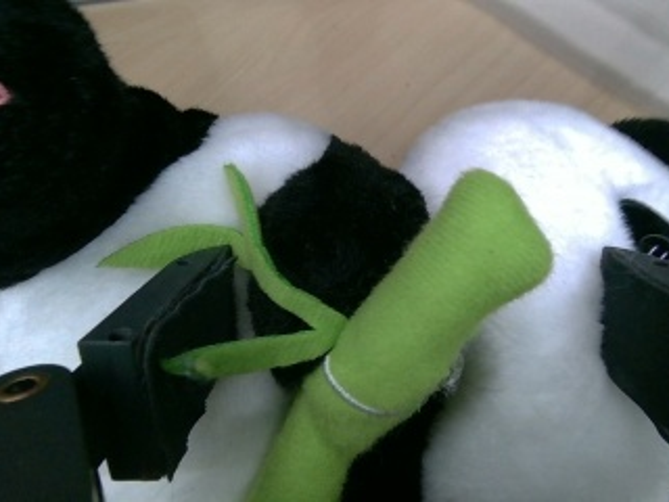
Let me know the depth of point (101, 74).
a) 3 cm
b) 8 cm
c) 5 cm
d) 14 cm
b
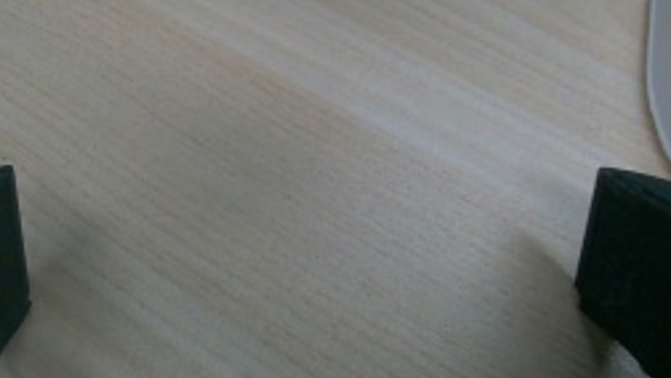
Let me know the depth of point (307, 142).
a) 11 cm
b) 7 cm
a
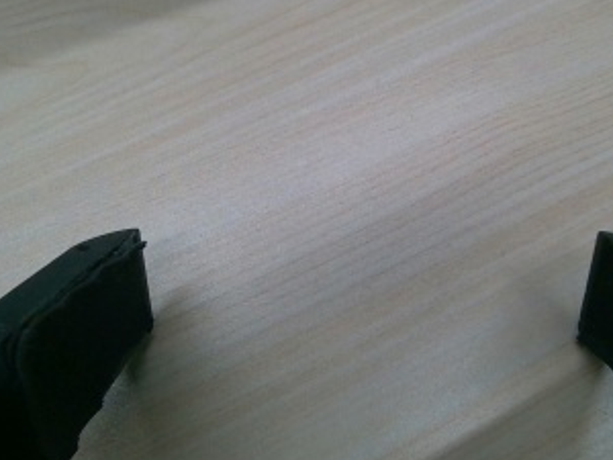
Let me know the depth of point (452, 360).
a) 9 cm
b) 20 cm
a
